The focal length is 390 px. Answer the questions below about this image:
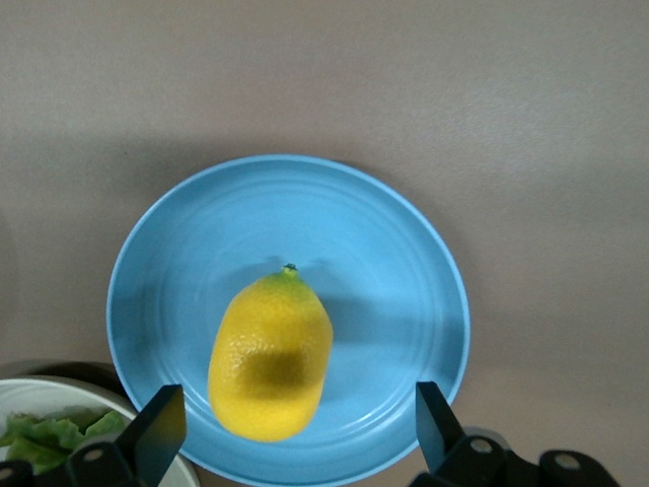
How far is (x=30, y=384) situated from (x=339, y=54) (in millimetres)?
256

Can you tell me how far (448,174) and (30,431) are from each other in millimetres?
302

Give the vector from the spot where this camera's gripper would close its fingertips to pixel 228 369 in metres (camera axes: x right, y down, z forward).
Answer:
(-0.034, -0.003, 0.015)

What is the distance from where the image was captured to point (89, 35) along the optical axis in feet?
0.68

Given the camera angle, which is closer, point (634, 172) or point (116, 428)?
point (634, 172)

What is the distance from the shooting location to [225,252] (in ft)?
0.74

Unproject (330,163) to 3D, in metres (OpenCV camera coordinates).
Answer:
(0.002, -0.039, 0.190)

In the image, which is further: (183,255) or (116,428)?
(116,428)

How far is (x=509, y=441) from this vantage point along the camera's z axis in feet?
0.82

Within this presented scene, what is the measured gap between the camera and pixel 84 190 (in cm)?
22.5

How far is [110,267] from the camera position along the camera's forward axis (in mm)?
235

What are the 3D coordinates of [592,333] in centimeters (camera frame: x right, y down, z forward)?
(15.8, 5.2, 23.1)

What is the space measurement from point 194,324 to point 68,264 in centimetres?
8.5

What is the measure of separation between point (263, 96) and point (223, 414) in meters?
0.16

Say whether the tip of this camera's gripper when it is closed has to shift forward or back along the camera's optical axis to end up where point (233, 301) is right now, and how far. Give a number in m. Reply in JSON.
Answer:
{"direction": "forward", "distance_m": 0.033}

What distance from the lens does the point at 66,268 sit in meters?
0.24

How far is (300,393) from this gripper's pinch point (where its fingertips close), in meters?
0.02

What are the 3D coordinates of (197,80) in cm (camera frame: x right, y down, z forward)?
(-6.9, -8.8, 20.9)

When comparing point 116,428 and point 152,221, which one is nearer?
point 152,221

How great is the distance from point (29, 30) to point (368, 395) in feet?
0.91

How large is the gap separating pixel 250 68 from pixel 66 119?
108 mm

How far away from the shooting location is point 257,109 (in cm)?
21.1

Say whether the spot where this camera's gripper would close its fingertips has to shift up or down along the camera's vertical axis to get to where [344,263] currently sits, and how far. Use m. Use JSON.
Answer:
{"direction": "up", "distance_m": 0.050}

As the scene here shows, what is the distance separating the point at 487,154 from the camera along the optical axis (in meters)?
0.21

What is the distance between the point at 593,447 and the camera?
0.25 m
